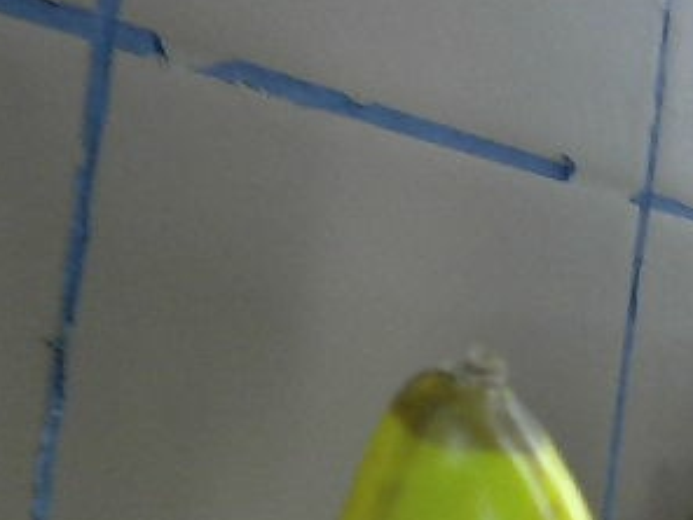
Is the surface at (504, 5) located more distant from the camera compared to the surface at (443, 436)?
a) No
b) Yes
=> b
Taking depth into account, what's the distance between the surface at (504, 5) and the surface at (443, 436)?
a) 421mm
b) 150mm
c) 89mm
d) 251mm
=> a
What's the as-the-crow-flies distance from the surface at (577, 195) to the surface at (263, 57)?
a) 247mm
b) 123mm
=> a
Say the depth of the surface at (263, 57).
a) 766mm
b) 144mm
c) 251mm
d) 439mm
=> d
